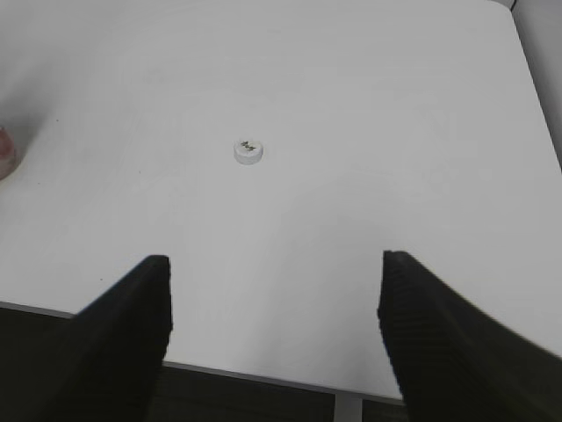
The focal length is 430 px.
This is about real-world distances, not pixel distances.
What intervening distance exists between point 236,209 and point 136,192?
3.93 inches

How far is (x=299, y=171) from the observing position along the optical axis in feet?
1.467

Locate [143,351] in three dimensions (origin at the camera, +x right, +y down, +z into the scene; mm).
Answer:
(-31, 35, 97)

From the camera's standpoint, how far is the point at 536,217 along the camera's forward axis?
0.427m

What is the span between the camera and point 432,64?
0.560m

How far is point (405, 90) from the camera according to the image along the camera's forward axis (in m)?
0.528

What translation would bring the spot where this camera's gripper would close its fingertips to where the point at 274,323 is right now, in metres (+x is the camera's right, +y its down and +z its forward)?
(-0.006, 0.081, 0.233)

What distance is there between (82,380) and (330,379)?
0.966ft

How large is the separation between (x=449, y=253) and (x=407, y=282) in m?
0.326

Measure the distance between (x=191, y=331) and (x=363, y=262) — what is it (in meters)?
0.159

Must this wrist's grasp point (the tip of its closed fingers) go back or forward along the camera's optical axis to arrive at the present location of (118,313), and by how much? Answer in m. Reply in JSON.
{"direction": "back", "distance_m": 0.035}

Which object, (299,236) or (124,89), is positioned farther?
(124,89)

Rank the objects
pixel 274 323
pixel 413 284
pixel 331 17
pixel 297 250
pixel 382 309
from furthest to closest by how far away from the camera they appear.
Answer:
pixel 331 17
pixel 297 250
pixel 274 323
pixel 382 309
pixel 413 284

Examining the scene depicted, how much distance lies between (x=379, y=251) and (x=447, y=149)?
0.158 metres

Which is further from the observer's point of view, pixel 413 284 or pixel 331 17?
pixel 331 17

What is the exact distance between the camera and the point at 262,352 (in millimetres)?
341

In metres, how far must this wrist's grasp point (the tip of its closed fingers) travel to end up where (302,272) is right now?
0.265

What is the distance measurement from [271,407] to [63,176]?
84.7cm

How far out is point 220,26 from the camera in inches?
23.02

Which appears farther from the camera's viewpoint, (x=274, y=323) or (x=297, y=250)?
(x=297, y=250)

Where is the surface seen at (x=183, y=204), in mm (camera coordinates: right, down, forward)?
(-96, 9, 418)

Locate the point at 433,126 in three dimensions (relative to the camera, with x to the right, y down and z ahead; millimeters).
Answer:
(172, -78, 495)

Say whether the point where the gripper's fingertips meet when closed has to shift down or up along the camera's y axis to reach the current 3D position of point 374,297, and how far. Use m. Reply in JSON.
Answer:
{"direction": "down", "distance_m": 0.063}

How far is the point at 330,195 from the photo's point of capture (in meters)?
0.432

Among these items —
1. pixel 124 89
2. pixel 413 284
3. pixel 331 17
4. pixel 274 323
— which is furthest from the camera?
pixel 331 17

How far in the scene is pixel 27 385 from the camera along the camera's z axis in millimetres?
64

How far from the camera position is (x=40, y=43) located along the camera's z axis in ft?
1.790
